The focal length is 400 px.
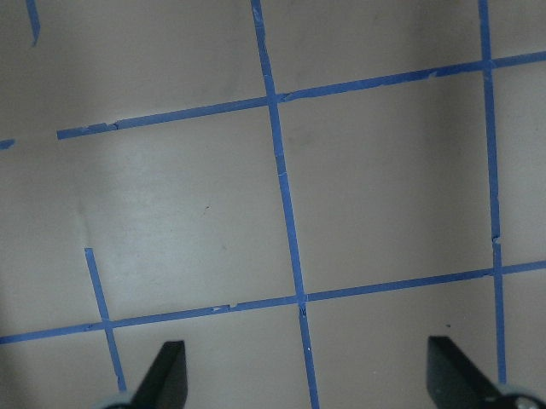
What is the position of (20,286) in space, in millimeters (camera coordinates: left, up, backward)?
(316, -101, -490)

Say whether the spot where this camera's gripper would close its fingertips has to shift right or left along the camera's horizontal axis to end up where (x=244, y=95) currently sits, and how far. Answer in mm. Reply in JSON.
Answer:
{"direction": "left", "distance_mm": 45}

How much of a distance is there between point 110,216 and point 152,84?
0.161 metres

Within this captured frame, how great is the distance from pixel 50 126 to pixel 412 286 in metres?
0.466

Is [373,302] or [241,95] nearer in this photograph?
[241,95]

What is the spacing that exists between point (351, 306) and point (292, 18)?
0.342 m

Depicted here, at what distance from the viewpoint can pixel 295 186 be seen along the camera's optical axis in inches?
18.15

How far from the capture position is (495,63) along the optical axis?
430mm

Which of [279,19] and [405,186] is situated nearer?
[279,19]

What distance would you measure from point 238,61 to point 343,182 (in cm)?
17.9

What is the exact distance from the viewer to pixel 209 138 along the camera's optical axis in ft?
1.480

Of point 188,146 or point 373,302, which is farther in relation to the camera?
point 373,302

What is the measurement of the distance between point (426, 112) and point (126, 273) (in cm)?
40.0

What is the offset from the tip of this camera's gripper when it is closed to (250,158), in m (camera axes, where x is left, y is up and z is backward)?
(0.040, 0.113, -0.295)

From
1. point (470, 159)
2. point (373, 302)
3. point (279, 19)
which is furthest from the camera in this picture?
point (373, 302)

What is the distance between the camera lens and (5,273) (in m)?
0.487

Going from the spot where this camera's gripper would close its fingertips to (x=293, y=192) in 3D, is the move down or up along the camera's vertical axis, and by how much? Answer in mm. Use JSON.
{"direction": "up", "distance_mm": 74}

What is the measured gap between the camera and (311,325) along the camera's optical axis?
0.498 metres

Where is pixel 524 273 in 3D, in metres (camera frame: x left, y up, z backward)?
(-0.304, -0.082, -0.480)

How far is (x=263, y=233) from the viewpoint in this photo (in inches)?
18.63

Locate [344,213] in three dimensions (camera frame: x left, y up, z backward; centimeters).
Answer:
(-8.3, -0.9, -46.7)

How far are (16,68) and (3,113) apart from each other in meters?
0.053

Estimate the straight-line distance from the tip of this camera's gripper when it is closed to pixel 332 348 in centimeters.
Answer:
37.0

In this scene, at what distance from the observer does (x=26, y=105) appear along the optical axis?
0.446 metres

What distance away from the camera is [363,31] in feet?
1.394

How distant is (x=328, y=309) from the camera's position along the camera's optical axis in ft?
1.617

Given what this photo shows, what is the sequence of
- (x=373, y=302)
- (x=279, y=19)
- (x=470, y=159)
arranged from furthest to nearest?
(x=373, y=302) > (x=470, y=159) > (x=279, y=19)
